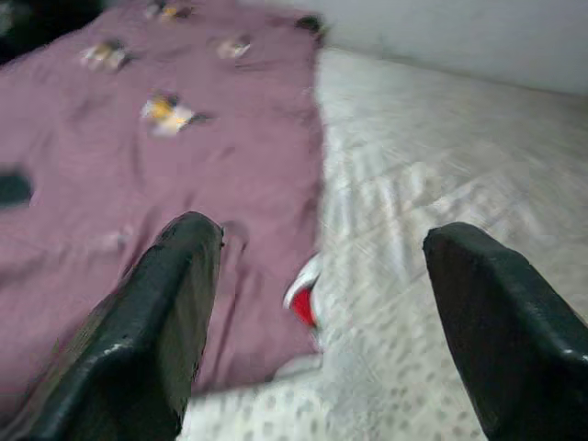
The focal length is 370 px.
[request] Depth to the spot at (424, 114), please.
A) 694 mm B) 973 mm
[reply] B)
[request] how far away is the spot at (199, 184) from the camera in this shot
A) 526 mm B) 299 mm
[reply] A)
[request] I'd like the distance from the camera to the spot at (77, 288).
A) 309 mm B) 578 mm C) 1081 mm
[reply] A)
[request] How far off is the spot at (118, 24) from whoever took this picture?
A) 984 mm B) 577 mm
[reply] A)
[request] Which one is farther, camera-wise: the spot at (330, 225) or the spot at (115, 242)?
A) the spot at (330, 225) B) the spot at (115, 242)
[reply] A)
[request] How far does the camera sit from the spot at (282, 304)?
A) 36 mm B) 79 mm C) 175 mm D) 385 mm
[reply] D)
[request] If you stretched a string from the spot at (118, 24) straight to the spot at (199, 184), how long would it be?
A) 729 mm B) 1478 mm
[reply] A)
